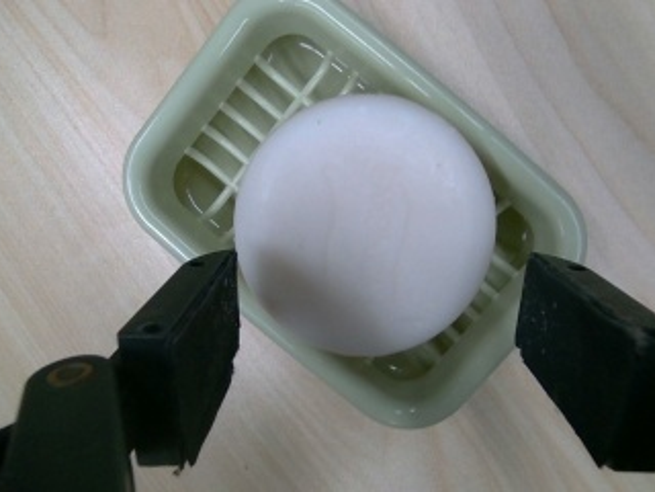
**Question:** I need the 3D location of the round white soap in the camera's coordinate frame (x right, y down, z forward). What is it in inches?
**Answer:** (0.3, -0.3, 4.1)

